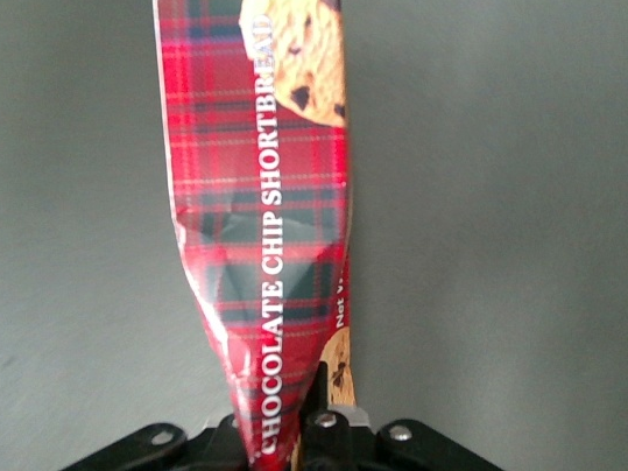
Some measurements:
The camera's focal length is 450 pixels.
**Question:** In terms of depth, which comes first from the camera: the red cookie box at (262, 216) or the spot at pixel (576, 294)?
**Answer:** the red cookie box at (262, 216)

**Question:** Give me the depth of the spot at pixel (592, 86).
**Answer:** 19.2 cm

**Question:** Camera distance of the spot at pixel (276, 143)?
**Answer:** 8.8 cm

